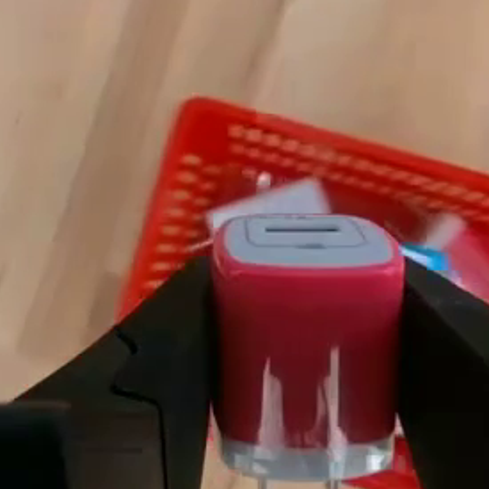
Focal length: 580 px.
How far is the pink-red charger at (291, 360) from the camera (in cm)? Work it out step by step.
True size: about 2.6 cm
Opposite edges: (217, 360), (395, 360)
Apparent size = 395 - 217 = 178 px
Depth = focal length * true size / apparent size = 580 * 2.6 / 178 = 8.5 cm
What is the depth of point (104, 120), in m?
0.274
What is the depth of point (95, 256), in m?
0.271
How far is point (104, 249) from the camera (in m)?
0.271
